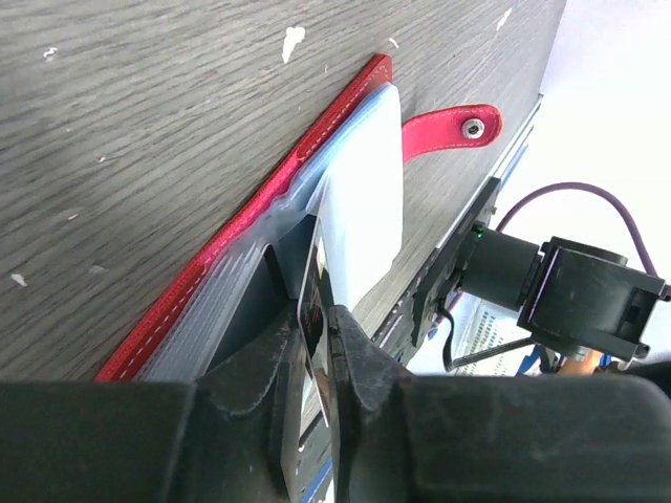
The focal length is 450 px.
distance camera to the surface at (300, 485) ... 10 inches
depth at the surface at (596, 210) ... 26 inches
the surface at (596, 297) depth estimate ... 14 inches
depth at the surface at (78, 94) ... 3 inches
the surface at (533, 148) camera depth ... 26 inches
